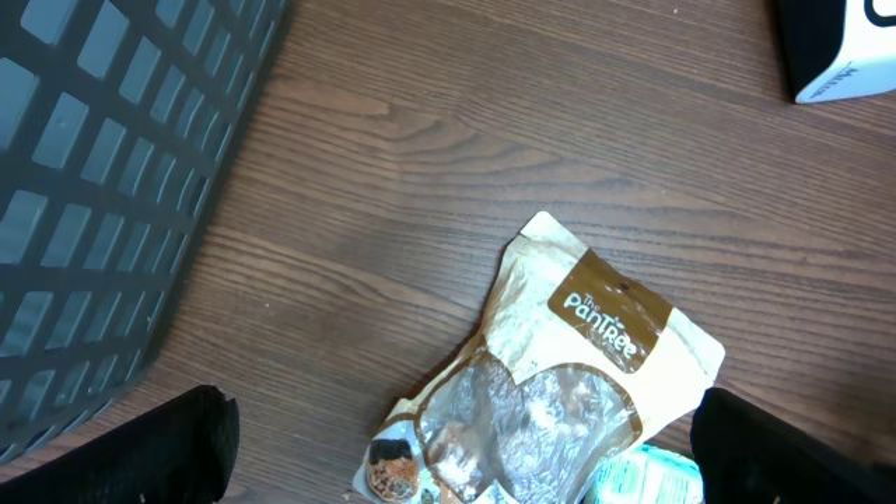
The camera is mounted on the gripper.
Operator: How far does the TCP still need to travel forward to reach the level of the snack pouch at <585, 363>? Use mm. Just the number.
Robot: 156
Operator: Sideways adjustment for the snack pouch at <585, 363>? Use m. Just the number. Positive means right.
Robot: +0.086
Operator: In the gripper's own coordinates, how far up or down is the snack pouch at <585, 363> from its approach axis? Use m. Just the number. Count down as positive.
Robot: +0.116
